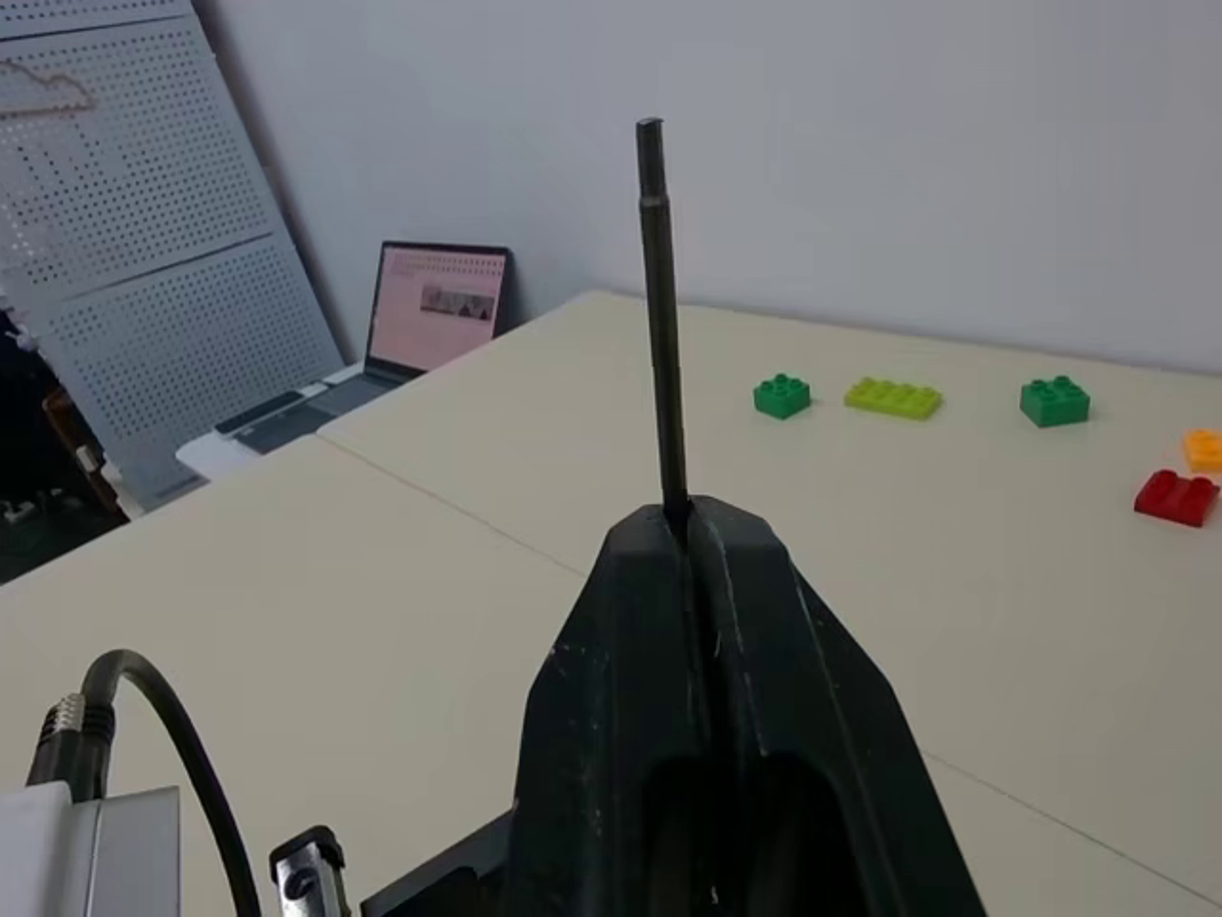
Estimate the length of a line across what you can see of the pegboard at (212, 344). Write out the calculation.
Physical size ≈ 44.2 cm
Endpoints: (89, 418), (308, 287)
Size in the image = √((308 − 89)² + (418 − 287)²) = 255 px
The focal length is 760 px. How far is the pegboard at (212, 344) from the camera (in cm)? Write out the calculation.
Distance from the camera = focal length × physical size / size in the image = 760 × 44.2 / 255 = 131.7 cm
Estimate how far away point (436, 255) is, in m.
1.11
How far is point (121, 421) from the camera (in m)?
1.30
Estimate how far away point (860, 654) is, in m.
0.07
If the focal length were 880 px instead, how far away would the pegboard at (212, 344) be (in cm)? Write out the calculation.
Distance from the camera = focal length × physical size / size in the image = 880 × 44.2 / 255 = 152.5 cm
